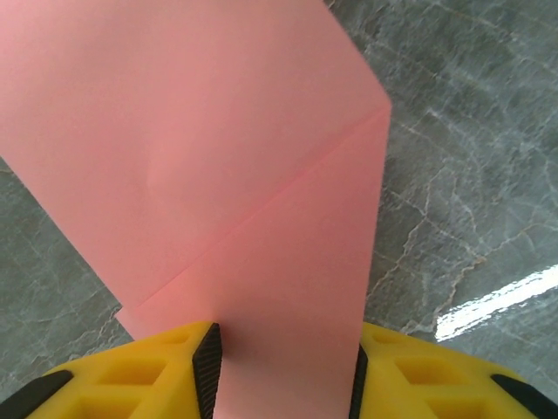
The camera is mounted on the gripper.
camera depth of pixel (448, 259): 0.10 m.
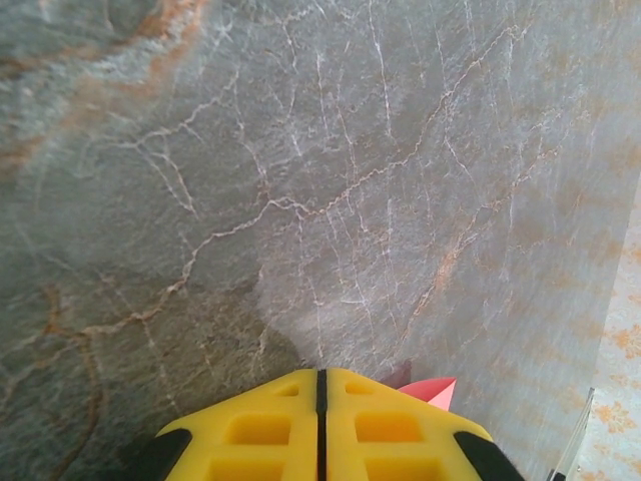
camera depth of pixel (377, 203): 0.10 m.
